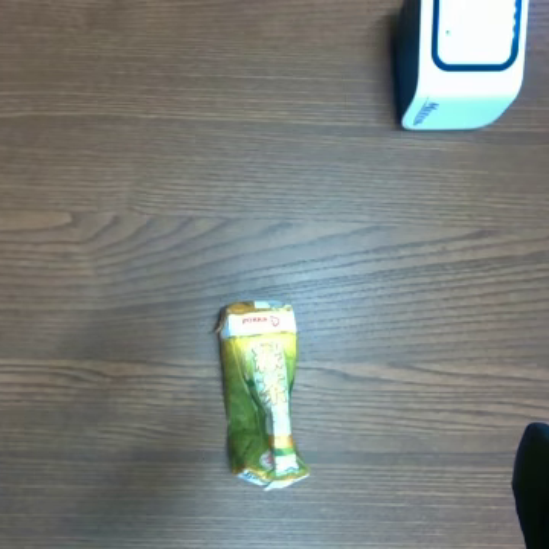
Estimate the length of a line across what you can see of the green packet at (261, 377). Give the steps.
Physical size ≈ 13.6 cm
Edges: (255, 302), (270, 488)
Size in the image = √((270 − 255)² + (488 − 302)²) = 187 px
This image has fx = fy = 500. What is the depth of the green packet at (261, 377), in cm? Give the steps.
Distance from the camera = focal length × physical size / size in the image = 500 × 13.6 / 187 = 36.4 cm
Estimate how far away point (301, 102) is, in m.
0.446
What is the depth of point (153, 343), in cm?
40.6
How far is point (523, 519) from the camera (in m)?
0.086
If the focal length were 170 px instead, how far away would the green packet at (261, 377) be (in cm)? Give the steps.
Distance from the camera = focal length × physical size / size in the image = 170 × 13.6 / 187 = 12.4 cm
